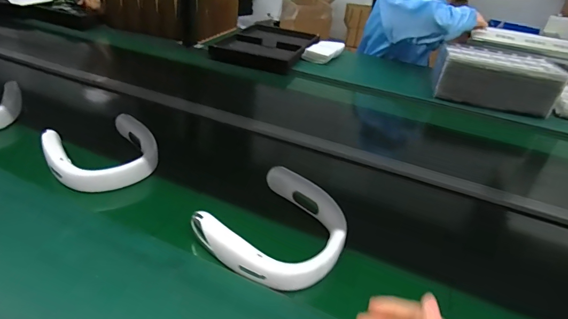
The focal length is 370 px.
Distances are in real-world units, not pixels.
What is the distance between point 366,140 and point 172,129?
109.7 centimetres

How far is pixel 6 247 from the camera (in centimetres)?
48.9

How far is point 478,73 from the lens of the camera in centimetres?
113.9

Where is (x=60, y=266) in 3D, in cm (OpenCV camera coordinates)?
(-30.5, 14.6, 47.6)

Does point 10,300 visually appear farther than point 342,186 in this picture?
No

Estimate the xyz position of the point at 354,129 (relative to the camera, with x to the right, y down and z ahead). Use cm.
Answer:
(34.7, -14.9, 186.0)

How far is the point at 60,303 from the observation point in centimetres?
43.7

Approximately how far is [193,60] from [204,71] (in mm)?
66

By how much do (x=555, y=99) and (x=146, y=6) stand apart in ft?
4.72

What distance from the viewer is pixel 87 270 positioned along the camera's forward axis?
47.7 centimetres

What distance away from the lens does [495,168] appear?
63.28 inches

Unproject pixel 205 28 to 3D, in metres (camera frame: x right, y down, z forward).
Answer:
(-0.312, -0.521, 1.454)

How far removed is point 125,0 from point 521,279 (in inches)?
94.84

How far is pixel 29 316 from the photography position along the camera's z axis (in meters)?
0.42

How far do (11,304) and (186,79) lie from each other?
1.08 m

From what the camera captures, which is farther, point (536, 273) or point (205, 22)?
point (536, 273)

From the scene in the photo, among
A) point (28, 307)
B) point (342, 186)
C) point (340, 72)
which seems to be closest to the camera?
point (28, 307)

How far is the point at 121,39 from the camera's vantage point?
1531mm

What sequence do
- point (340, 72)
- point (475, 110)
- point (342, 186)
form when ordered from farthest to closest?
point (342, 186) > point (340, 72) > point (475, 110)

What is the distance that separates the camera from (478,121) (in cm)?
125.7

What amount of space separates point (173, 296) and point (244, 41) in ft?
3.88

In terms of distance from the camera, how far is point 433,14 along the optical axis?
1.29 m

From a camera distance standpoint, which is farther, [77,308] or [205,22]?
[205,22]
